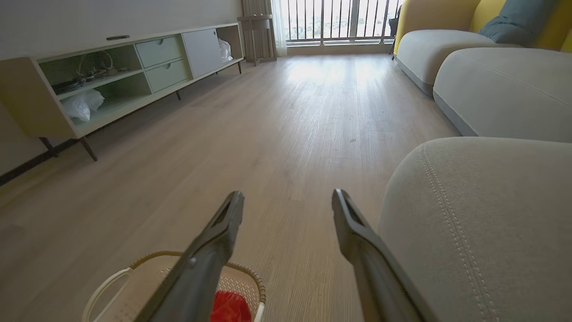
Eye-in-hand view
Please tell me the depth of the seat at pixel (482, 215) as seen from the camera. ~240mm.
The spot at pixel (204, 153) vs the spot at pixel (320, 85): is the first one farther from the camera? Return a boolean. False
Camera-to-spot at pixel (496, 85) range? ~743mm.
